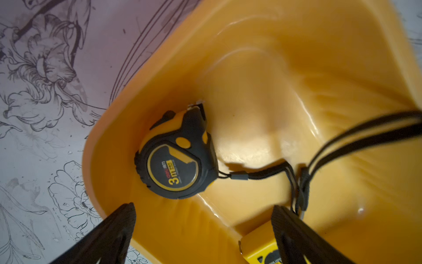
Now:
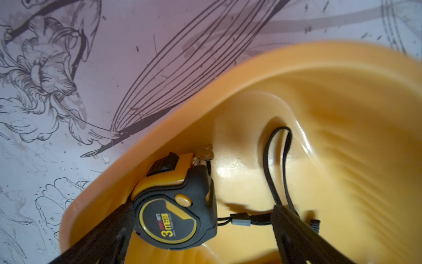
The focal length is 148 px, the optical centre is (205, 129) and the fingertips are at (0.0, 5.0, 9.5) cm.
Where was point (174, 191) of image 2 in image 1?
[174, 135]
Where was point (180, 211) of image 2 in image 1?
[182, 154]
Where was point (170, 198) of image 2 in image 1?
[171, 143]
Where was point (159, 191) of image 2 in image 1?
[161, 138]
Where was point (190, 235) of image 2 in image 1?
[194, 179]
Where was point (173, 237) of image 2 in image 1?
[179, 184]
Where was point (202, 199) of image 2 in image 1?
[200, 138]
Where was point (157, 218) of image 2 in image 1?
[163, 166]
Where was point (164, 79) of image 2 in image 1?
[150, 55]
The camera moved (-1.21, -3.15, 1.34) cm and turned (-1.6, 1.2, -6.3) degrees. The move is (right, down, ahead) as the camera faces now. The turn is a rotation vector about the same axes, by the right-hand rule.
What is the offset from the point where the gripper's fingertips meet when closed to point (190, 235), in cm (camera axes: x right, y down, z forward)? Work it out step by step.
Same point in image 1: (194, 179)
Lens distortion: small
Corrected for the turn = (194, 179) rotated by (1.6, -1.2, 6.3) degrees = (186, 173)
Parallax in y = 173 − 235 = -62 px
Pixels from centre = 173 − 129 = 44 px
Depth = (focal length × move down − pixels from centre × move ahead) ÷ parallax = (148 × (-3.15) − 44 × 1.34) ÷ (-62) = (-466.2 − 58.96) ÷ (-62) = -525.16 ÷ (-62) = 8.5 cm
Right of the camera ≈ -0.8 cm
Down from the camera ≈ 5.7 cm
Offset = (right, down, depth) − fingertips = (-0.8, 5.7, 8.5) − (0.0, 5.0, 9.5) = (-0.8, 0.7, -1.0) cm
Between the fingers? yes
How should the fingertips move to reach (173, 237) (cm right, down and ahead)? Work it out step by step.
Same point in image 1: (179, 184)
Lens distortion: small
Corrected for the turn = (179, 184) rotated by (1.6, -1.2, 6.3) degrees = (170, 176)
Parallax in y = 176 − 237 = -61 px
Pixels from centre = 176 − 129 = 47 px
Depth = (focal length × move down − pixels from centre × move ahead) ÷ parallax = (148 × (-3.15) − 47 × 1.34) ÷ (-61) = (-466.2 − 62.98) ÷ (-61) = -529.18 ÷ (-61) = 8.7 cm
Right of the camera ≈ -1.9 cm
Down from the camera ≈ 5.9 cm
Offset = (right, down, depth) − fingertips = (-1.9, 5.9, 8.7) − (0.0, 5.0, 9.5) = (-1.9, 0.9, -0.8) cm
Between the fingers? yes
